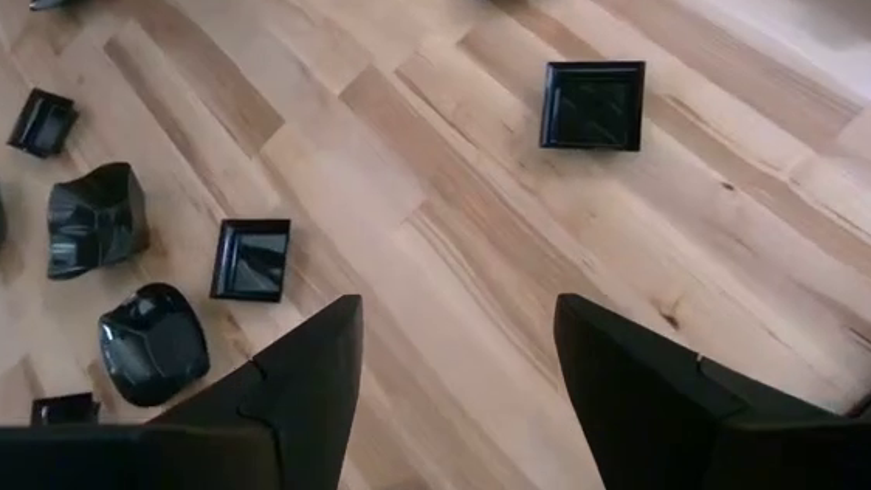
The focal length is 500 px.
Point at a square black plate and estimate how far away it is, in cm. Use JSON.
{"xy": [592, 100], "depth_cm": 33.1}
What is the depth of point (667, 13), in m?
0.342
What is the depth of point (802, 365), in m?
0.274
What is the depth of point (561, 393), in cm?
30.7
